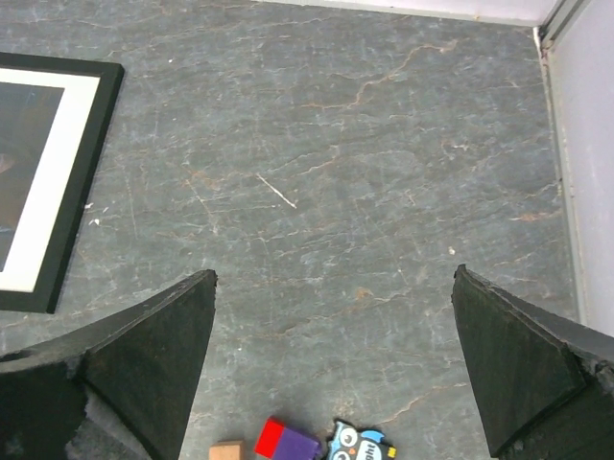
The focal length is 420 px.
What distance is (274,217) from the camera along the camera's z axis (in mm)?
520

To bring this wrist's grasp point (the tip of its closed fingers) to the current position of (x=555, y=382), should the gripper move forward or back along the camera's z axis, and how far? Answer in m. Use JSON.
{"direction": "back", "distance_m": 0.074}

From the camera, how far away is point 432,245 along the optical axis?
0.505 m

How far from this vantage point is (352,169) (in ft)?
1.774

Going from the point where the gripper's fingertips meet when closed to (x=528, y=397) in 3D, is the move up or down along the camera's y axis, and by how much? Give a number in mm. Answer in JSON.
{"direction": "down", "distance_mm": 19}

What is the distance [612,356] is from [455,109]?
561mm

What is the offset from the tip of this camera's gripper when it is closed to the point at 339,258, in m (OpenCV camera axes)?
(0.030, 0.017, 0.352)

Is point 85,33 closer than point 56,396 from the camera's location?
No

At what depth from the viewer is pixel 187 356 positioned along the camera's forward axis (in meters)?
0.122

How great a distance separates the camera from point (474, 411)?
0.442 meters

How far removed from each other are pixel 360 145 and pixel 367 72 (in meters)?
0.121

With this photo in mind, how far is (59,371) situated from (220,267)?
0.437 meters

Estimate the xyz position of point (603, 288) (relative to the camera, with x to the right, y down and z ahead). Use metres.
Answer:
(0.362, 0.072, 0.477)

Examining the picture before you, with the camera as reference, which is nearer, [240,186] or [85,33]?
[240,186]

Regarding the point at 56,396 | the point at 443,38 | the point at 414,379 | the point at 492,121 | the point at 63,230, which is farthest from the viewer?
the point at 443,38

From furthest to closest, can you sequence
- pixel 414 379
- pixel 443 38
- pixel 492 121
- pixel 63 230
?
pixel 443 38, pixel 492 121, pixel 63 230, pixel 414 379

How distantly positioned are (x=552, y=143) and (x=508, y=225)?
5.77 inches

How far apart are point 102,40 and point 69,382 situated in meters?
0.666

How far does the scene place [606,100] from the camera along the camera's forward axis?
0.504m

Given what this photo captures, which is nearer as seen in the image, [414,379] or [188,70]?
[414,379]

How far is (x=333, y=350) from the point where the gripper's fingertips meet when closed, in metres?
0.340

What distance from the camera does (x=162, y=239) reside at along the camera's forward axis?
20.16 inches

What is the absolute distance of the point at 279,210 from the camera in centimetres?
52.3

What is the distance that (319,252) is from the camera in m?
0.504

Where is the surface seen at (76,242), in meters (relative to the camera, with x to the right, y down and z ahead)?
(-0.273, 0.015, 0.513)

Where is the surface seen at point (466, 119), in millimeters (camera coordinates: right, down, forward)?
(224, -155, 564)

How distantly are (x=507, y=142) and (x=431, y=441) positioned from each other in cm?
39.5
